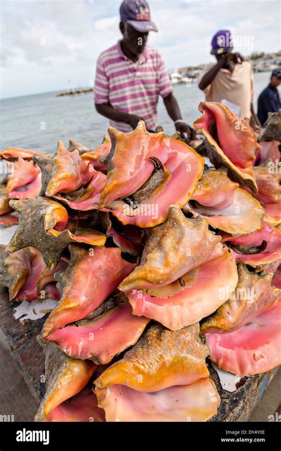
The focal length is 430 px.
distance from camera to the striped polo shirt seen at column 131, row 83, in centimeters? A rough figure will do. 275 cm
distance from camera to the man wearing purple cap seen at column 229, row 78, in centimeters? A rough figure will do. 324 cm
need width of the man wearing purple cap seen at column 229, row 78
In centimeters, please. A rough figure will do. 42 cm
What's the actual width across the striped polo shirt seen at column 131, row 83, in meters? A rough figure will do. 0.51 m
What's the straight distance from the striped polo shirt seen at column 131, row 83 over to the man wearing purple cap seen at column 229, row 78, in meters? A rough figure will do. 0.90 m
